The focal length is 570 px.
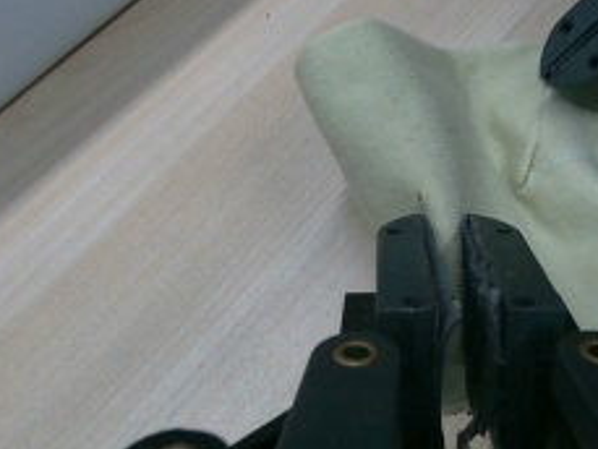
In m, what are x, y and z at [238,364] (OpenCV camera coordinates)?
(-0.015, 0.036, 0.151)

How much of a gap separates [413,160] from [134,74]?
12.7 centimetres

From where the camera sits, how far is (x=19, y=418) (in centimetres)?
15.8

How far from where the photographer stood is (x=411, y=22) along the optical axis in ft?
0.596

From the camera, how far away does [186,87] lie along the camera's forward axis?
0.189 meters

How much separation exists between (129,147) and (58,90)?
0.035m

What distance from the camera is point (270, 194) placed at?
0.168 m

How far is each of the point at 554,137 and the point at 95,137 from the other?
0.137 metres

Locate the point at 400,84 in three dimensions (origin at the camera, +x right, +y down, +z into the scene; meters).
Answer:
(0.018, -0.025, 0.098)

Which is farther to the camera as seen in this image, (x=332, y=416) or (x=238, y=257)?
(x=238, y=257)

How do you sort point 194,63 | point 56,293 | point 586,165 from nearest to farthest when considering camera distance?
1. point 586,165
2. point 56,293
3. point 194,63

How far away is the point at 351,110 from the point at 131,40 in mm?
126

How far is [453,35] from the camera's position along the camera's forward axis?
177 mm

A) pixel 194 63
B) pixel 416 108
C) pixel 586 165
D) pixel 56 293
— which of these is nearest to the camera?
pixel 416 108

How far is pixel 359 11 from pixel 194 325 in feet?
0.368

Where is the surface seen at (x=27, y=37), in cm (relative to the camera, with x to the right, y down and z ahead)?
(-7.8, -5.5, 18.1)

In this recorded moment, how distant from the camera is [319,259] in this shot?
15.8cm

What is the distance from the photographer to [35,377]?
0.531 ft

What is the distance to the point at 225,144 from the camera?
0.178 meters

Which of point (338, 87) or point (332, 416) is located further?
point (338, 87)

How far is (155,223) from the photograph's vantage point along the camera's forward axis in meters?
0.172

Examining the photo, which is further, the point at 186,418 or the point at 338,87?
the point at 186,418
